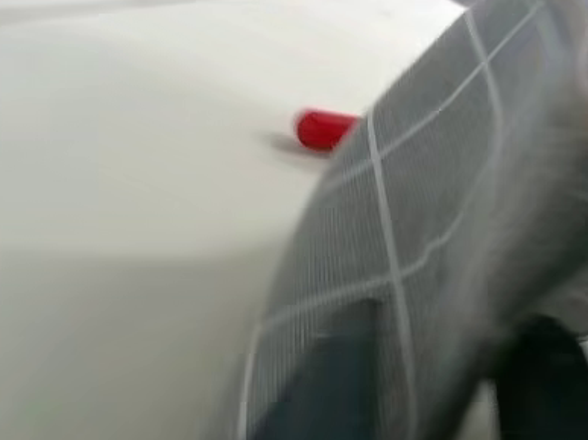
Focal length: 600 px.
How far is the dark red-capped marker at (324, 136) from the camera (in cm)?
27.6
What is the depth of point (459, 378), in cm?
8.1
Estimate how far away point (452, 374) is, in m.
0.082
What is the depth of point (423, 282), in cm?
9.9
